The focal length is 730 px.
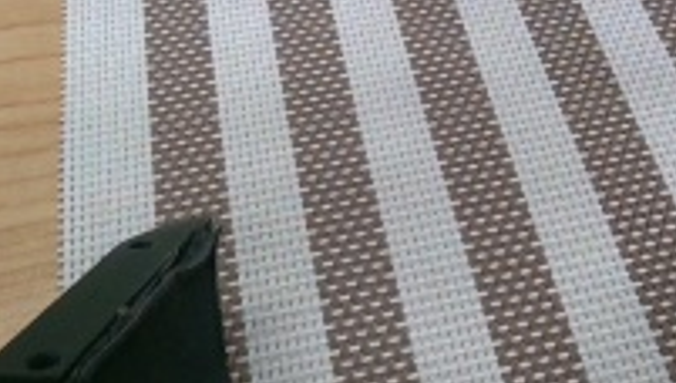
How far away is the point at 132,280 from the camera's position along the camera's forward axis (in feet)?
0.256

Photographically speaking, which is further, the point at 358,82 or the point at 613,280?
the point at 358,82

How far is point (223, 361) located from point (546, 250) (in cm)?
4.9

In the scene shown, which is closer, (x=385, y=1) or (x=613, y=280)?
(x=613, y=280)

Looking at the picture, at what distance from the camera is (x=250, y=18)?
0.139 metres

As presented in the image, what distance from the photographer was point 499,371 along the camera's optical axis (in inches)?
3.88

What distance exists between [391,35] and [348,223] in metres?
0.039

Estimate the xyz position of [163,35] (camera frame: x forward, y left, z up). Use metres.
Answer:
(0.139, 0.031, 0.028)

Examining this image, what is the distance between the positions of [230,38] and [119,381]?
0.081 m

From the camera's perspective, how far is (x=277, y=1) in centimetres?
14.1

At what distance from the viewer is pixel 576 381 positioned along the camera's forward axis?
96 millimetres

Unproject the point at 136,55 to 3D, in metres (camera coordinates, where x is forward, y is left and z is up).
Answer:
(0.137, 0.035, 0.024)

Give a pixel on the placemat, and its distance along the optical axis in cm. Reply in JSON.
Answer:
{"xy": [479, 156], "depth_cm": 11.8}

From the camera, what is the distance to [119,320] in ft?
0.237

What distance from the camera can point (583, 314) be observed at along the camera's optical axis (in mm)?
101

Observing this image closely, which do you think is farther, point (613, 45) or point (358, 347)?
point (613, 45)

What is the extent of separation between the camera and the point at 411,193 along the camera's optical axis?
0.116 m

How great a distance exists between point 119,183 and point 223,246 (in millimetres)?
22
